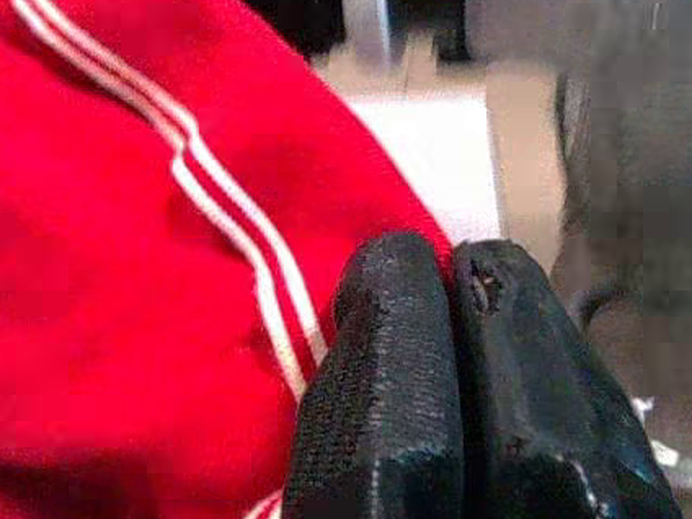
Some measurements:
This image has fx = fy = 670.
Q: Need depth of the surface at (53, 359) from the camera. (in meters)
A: Approx. 0.112 meters.
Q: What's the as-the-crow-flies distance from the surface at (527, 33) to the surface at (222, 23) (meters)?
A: Approx. 0.091 meters.
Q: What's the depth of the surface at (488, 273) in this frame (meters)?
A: Approx. 0.078 meters.
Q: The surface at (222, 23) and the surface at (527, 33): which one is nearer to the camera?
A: The surface at (222, 23).
